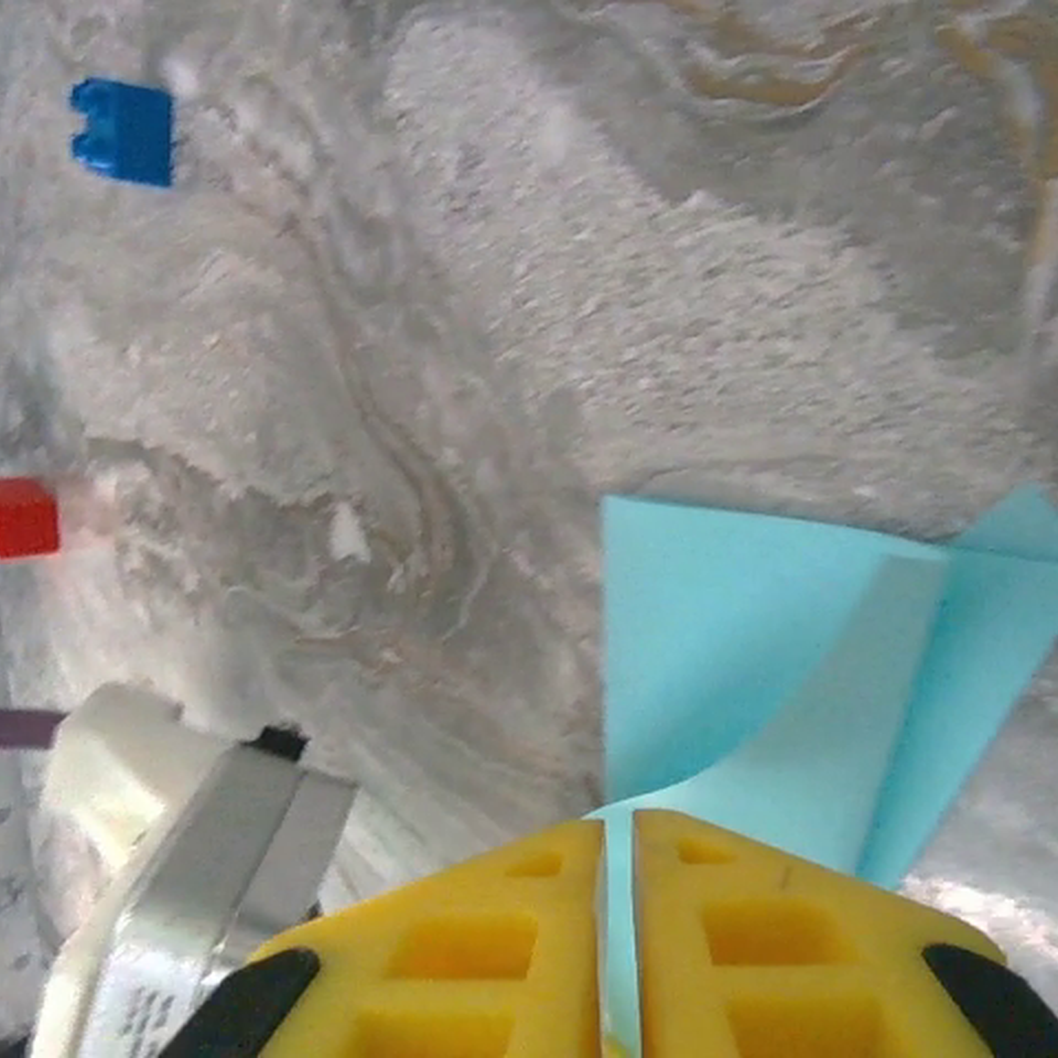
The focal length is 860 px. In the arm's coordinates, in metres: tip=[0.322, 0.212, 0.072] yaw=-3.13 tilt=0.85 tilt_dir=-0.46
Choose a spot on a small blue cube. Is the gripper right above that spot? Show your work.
Small blue cube: at (126, 131)
Where the gripper would land: (882, 730)
Gap right in the image: about -0.266 m
Gap up in the image: about 0.157 m
Image right, in the arm's axes = (cos(yaw), sin(yaw)) = (cos(-3.13), sin(-3.13)) = (-1.000, -0.012)
Image up, in the arm's axes = (-sin(yaw), cos(yaw)) = (0.012, -1.000)
Move = gap right * image right + gap up * image up = -0.266 * (-1.000, -0.012) + 0.157 * (0.012, -1.000) = (0.268, -0.154) m
New position = tip + move = (0.322, 0.212) + (0.268, -0.154) = (0.590, 0.058) m
Length of the move = sqrt(0.268^2 + (-0.154)^2) = 0.309 m
Lined up (within 0.02 m)? 0.309 >= 0.02, so no
